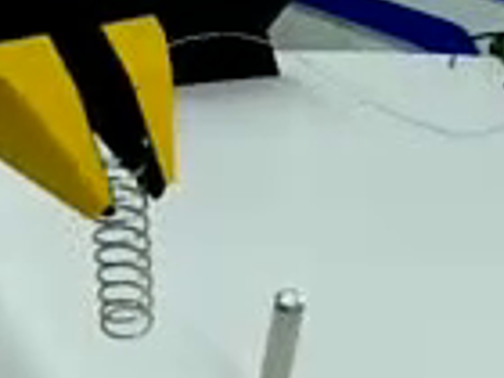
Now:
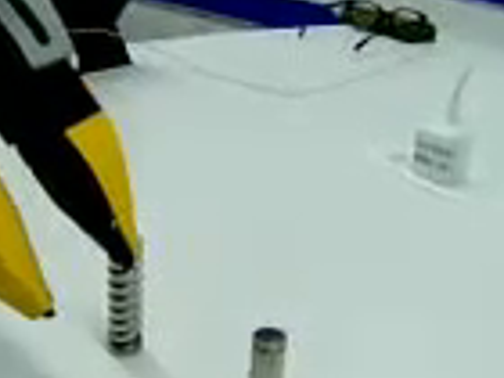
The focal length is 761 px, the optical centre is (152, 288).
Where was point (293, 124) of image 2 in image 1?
[445, 164]
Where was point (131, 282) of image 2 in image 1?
[287, 349]
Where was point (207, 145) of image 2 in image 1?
[356, 179]
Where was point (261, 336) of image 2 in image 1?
out of view
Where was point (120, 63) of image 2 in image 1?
[268, 72]
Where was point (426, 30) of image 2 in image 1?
out of view
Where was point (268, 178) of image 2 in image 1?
[420, 226]
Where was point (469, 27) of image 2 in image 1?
out of view
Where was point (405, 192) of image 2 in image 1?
out of view
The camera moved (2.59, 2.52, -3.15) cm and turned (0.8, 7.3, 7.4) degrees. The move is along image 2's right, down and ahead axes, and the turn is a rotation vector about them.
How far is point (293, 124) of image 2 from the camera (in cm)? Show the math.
In image 1: (445, 164)
Lens distortion: too large to triangulate
Depth by eye ≈ 64.3 cm
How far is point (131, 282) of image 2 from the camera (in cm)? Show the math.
In image 1: (287, 349)
Lens distortion: small
Without the rotation = (287, 349) rotated by (-0.8, -7.3, -7.4) degrees = (196, 347)
Disparity in x = 196 − 131 = 65 px
Pixels from centre = 196 − 152 = 44 px
Depth = (focal length × move right − pixels from centre × move ahead) / disparity = (761 × 2.59 − 44 × (-3.15)) / 65 = (1970.99 − (-138.6)) / 65 = 2109.59 / 65 = 32.5 cm
